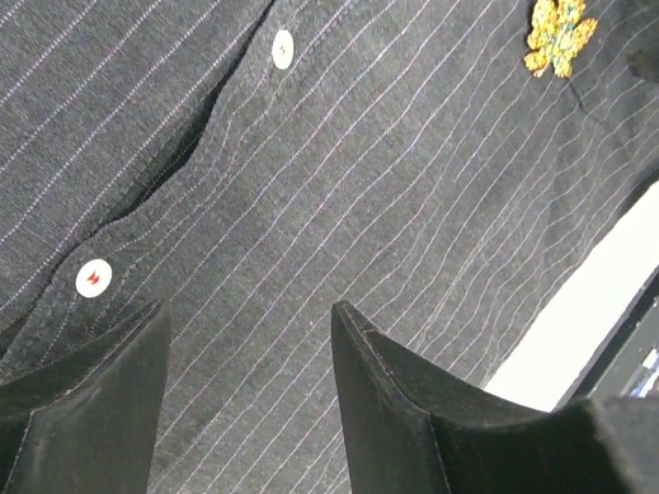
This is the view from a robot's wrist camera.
Once the photo is flipped top to bottom, which side of the frame holds the cloth at (78, 102), right or left? -> left
Which way should the gripper drift, right or left, to steer clear of the cloth at (78, 102)? -> right
In a mirrored copy of the camera image, which side of the white button at (94, 277) would the brooch at (556, 38) appear on: right or left? -> left
Which side of the brooch at (556, 38), right or left in the image, would need padding to protect it from a sideways knock against the white button at (94, 277)? -> left
If someone said the white button at (94, 277) is nearer the camera than the brooch at (556, 38), would they be right or wrong? -> right
If the brooch at (556, 38) were picked up and set down right beside the white button at (94, 277), would it have moved mostly away from the camera or toward the camera? -> toward the camera
